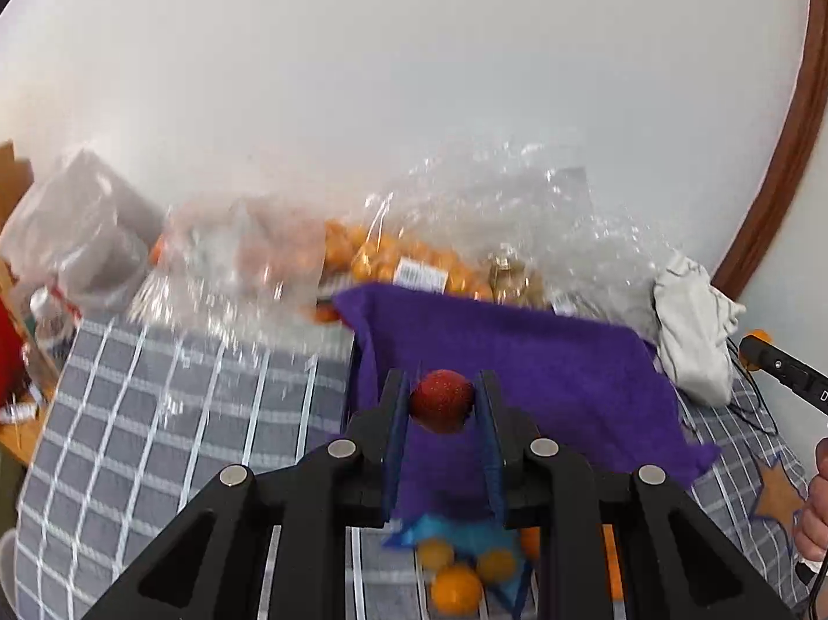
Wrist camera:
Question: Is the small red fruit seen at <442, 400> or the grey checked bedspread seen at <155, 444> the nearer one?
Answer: small red fruit

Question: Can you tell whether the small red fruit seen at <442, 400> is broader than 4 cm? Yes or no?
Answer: no

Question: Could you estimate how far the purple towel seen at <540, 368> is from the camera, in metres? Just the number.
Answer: 0.362

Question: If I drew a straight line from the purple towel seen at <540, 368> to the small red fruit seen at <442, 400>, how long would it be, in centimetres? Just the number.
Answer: 27.5

